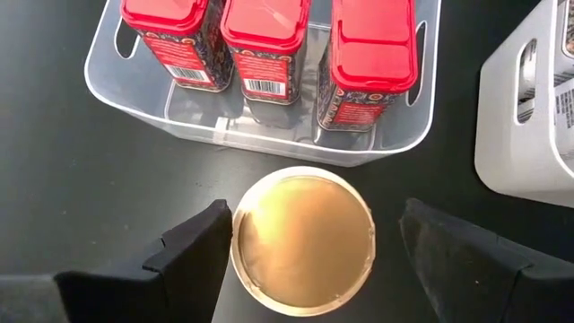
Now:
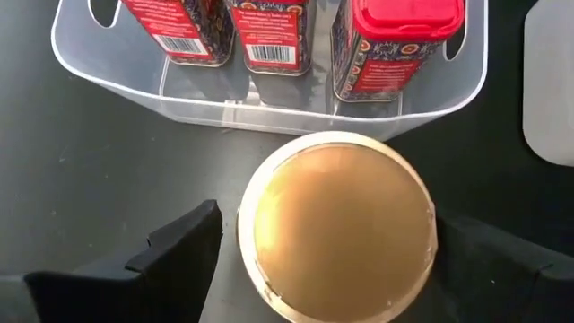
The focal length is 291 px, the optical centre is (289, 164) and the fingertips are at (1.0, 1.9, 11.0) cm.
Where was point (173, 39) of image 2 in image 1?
[181, 69]
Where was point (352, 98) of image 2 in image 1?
[332, 127]
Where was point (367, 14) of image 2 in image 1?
[341, 70]
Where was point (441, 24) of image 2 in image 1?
[399, 82]
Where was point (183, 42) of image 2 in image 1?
[190, 72]
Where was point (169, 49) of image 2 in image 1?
[177, 76]
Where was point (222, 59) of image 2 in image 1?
[222, 86]
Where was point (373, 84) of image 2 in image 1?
[348, 119]
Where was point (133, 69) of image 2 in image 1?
[144, 93]
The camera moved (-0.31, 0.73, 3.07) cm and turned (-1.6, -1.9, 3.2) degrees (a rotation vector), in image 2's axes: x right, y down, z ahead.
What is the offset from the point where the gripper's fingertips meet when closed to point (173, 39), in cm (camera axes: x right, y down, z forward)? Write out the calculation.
Match in image 1: (181, 69)
Lens distortion: small
Corrected for the turn = (181, 69) rotated by (1.6, 1.9, -3.2) degrees = (186, 67)
Parallax in y = 67 − 39 = 28 px
Pixels from centre = 67 − 164 = -97 px
Depth = (focal length × move down − pixels from centre × move ahead) / parallax = (291 × 0.73 − (-97) × 3.07) / 28 = (212.43 − (-297.79)) / 28 = 510.22 / 28 = 18.2 cm
Right of the camera = (x − centre x) × depth / focal length = (173 − 289) × 18.2 / 291 = -7.3 cm
Down from the camera = (y − centre y) × depth / focal length = (39 − 164) × 18.2 / 291 = -7.8 cm
From the fingertips = (right, down, depth) − fingertips = (-7.3, -7.8, 18.2) − (1.0, 1.9, 11.0) = (-8.3, -9.7, 7.2) cm
Between the fingers? no
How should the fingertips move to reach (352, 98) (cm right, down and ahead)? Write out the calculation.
Match in image 1: (332, 127)
Lens distortion: small
Corrected for the turn = (332, 127) rotated by (1.6, 1.9, -3.2) degrees = (340, 116)
Parallax in y = 116 − 98 = 18 px
Pixels from centre = 116 − 164 = -48 px
Depth = (focal length × move down − pixels from centre × move ahead) / parallax = (291 × 0.73 − (-48) × 3.07) / 18 = (212.43 − (-147.36)) / 18 = 359.79 / 18 = 20.0 cm
Right of the camera = (x − centre x) × depth / focal length = (352 − 289) × 20.0 / 291 = 4.3 cm
Down from the camera = (y − centre y) × depth / focal length = (98 − 164) × 20.0 / 291 = -4.5 cm
From the fingertips = (right, down, depth) − fingertips = (4.3, -4.5, 20.0) − (1.0, 1.9, 11.0) = (3.3, -6.4, 9.0) cm
Between the fingers? no
